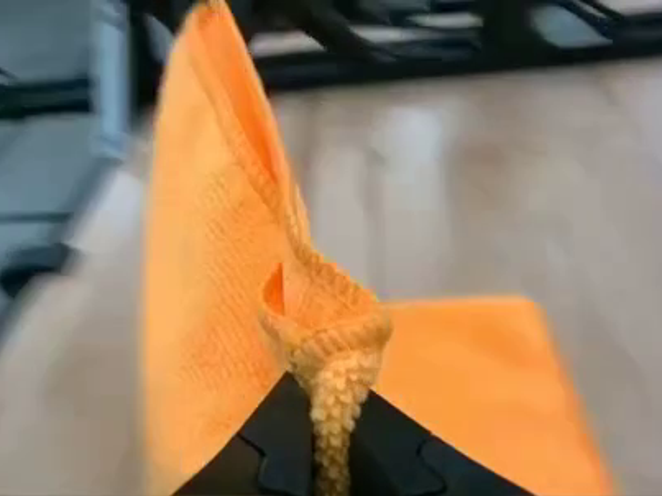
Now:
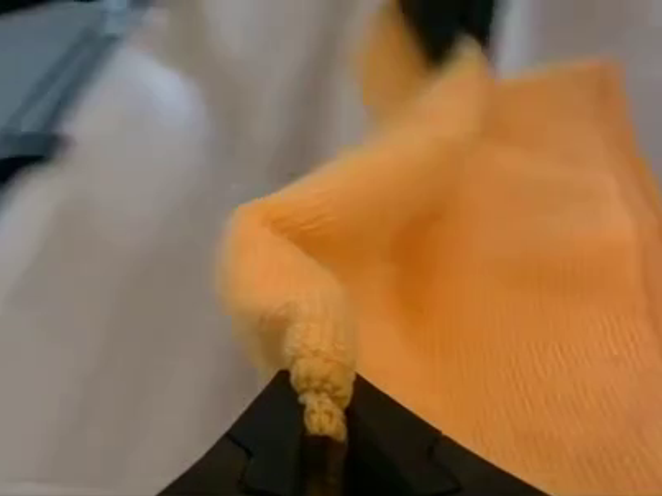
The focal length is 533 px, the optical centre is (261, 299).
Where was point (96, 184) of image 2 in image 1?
[109, 297]
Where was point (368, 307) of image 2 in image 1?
hidden
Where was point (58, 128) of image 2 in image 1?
[68, 242]
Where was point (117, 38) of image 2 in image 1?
[115, 161]
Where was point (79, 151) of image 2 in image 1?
[90, 265]
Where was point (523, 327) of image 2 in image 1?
[455, 431]
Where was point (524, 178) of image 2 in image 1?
[451, 321]
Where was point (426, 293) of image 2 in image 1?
hidden
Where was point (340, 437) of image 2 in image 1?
on the gripper
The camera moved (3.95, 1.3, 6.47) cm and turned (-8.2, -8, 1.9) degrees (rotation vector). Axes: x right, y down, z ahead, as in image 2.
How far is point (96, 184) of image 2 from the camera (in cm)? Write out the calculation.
In image 1: (109, 297)
Lens distortion: small
With the camera's turn undone = (109, 297) rotated by (8.2, 8, -1.9) degrees = (185, 225)
Parallax in x = 185 − 96 = 89 px
Pixels from centre = 185 − 261 = -76 px
Depth = (focal length × move right − pixels from centre × move ahead) ÷ parallax = (533 × 3.95 − (-76) × 6.47) ÷ 89 = (2105.35 − (-491.72)) ÷ 89 = 2597.07 ÷ 89 = 29.2 cm
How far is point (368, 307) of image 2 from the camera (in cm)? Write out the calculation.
In image 1: hidden, so can't triangulate
Depth ≈ 14.9 cm
